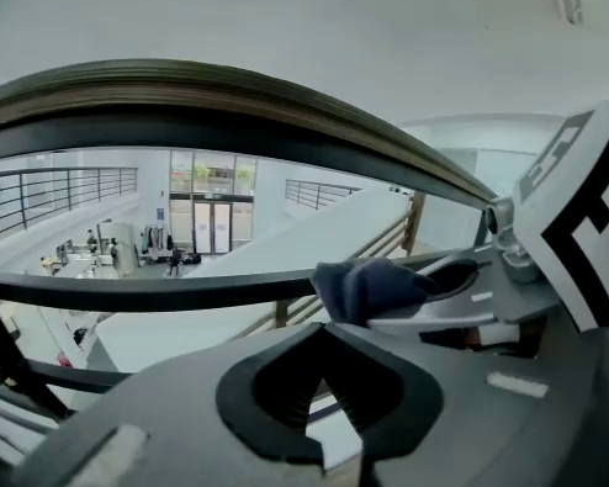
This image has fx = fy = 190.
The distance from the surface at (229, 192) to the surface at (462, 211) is 777 cm.
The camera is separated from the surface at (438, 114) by 179 cm.
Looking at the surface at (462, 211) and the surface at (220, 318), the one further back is the surface at (462, 211).
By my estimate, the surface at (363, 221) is 217 cm from the camera.
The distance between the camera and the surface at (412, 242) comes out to 256 cm.
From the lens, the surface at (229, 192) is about 728 cm away.
